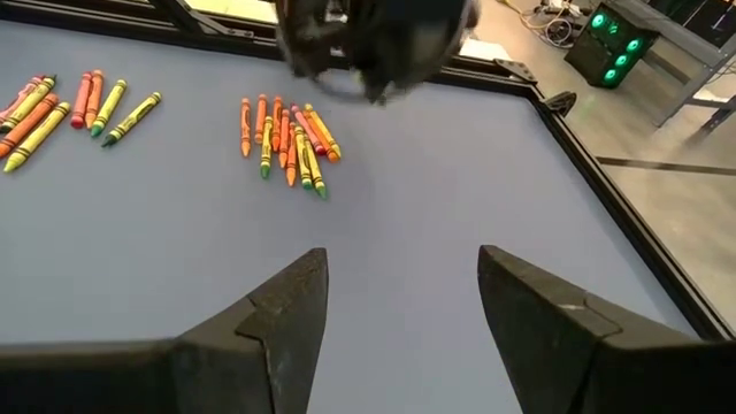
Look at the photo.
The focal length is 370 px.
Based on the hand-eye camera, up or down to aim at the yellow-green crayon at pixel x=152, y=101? up
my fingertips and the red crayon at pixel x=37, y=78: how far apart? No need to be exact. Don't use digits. forty-four centimetres
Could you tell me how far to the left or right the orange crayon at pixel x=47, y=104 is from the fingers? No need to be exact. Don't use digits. thirty-one centimetres to the left
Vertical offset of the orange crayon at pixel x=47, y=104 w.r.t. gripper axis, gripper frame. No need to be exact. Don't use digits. two centimetres up
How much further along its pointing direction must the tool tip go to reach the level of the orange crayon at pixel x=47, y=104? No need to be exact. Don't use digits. twenty-six centimetres
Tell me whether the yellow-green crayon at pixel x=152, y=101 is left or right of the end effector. left
